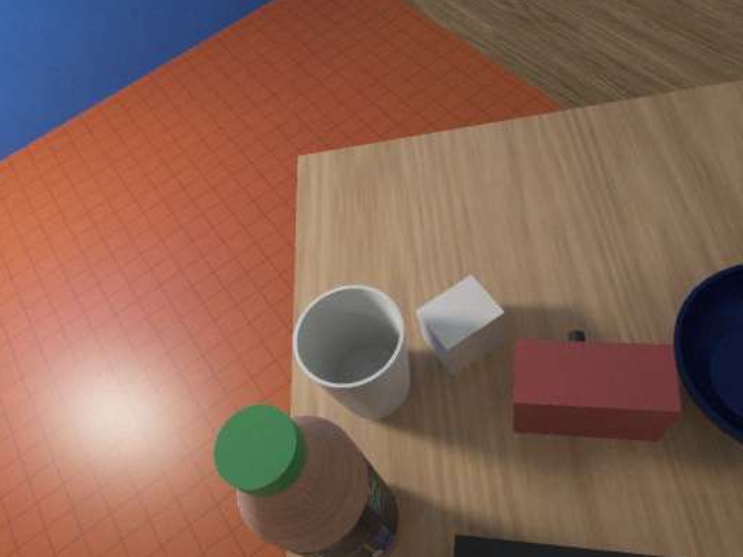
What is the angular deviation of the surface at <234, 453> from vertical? Approximately 90 degrees
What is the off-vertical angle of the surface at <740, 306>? Approximately 47 degrees
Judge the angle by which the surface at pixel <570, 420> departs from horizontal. Approximately 90 degrees
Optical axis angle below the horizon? Approximately 56 degrees
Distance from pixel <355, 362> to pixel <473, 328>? Approximately 0.09 metres
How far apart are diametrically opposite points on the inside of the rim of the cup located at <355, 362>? Approximately 0.06 metres
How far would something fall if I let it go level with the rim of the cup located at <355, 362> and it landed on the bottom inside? Approximately 0.07 metres
